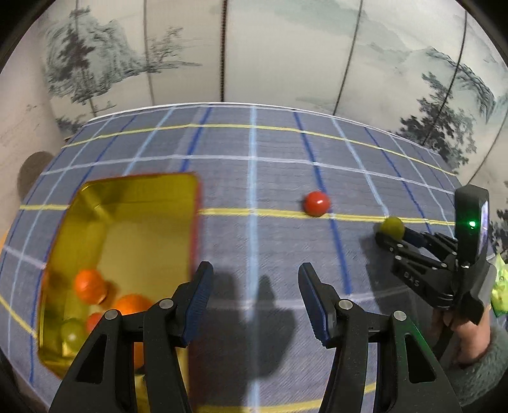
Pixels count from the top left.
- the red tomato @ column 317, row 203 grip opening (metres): 0.032
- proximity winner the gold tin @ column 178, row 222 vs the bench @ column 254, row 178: gold tin
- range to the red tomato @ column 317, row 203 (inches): 8.8
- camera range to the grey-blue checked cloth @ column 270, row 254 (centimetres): 20.5
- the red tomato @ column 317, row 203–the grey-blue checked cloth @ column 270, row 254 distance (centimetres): 8.2
